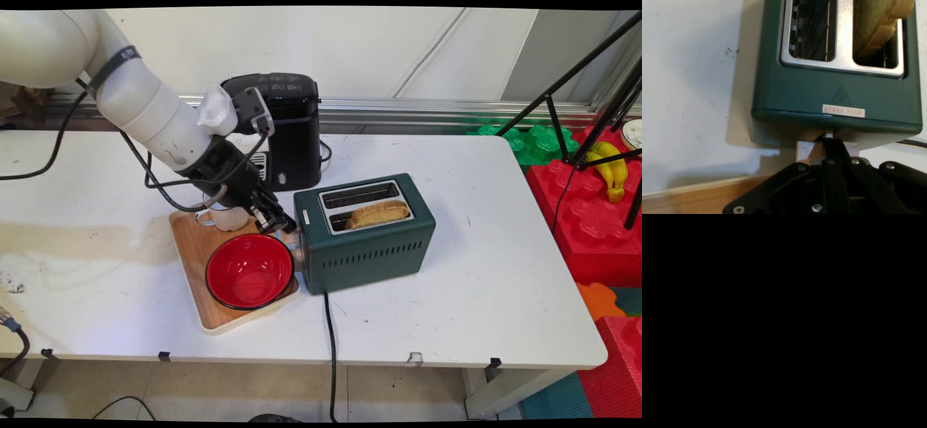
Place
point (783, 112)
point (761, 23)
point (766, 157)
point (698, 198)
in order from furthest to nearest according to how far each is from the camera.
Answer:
point (766, 157)
point (698, 198)
point (761, 23)
point (783, 112)

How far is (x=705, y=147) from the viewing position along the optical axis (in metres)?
0.33

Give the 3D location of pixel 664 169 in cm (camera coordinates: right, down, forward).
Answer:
(-13.9, 7.2, 31.5)

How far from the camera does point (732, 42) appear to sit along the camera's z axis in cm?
36.5

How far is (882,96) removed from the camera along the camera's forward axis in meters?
0.19

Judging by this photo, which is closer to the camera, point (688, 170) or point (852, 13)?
point (852, 13)

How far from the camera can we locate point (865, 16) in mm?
229

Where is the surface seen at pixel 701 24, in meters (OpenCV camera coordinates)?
(-0.113, -0.112, 0.368)

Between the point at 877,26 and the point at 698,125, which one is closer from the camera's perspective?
the point at 877,26

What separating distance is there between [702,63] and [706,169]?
13.5 centimetres

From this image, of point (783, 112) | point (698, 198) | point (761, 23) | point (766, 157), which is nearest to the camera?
point (783, 112)

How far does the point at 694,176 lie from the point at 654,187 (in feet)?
0.14

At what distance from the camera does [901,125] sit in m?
0.19

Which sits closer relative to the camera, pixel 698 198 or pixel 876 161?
pixel 698 198

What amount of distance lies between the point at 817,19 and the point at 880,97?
0.384 ft

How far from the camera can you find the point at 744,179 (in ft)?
1.02

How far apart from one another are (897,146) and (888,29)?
198 millimetres

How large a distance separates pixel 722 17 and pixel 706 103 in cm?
12.3

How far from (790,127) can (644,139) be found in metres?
0.21

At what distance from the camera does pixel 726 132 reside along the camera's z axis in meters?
0.33

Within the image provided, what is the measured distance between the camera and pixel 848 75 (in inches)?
7.53

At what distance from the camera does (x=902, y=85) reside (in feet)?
0.64

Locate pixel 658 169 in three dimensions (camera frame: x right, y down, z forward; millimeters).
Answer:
(-146, 72, 314)
